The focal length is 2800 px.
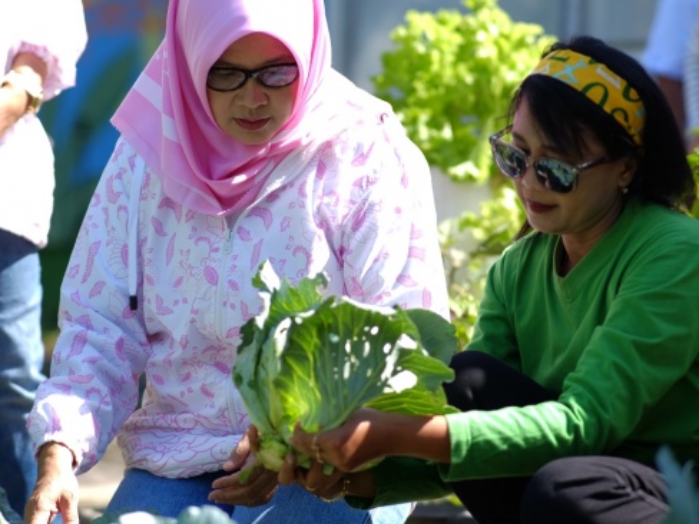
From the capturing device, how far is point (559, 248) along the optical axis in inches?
195

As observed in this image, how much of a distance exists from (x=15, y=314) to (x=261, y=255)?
1.49m

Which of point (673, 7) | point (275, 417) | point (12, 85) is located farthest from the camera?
point (673, 7)

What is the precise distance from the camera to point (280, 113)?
5.20 meters

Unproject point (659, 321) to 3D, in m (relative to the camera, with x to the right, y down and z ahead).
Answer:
(0.48, 0.09, 4.33)

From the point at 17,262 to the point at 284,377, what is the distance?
8.85ft

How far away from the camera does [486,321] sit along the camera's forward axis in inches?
201

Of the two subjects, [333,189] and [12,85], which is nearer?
[333,189]

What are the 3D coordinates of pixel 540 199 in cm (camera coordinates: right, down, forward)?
(32, -10, 466)

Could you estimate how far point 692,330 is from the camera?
4.35 m

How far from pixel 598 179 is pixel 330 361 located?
90cm

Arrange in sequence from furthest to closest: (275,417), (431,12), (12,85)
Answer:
(431,12) > (12,85) > (275,417)

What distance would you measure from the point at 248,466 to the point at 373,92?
269 inches

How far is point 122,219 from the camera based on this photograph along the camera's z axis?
5483 mm

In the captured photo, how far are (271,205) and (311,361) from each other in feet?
4.59

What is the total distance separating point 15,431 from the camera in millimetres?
6582

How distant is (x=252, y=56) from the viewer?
5.15 meters

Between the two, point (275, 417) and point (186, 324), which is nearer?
point (275, 417)

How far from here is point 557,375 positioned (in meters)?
4.75

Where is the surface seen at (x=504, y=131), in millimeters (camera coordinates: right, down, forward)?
(270, -227, 4858)

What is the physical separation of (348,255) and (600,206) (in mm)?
638

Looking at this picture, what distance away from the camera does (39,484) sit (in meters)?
4.76

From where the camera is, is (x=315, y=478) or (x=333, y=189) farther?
(x=333, y=189)
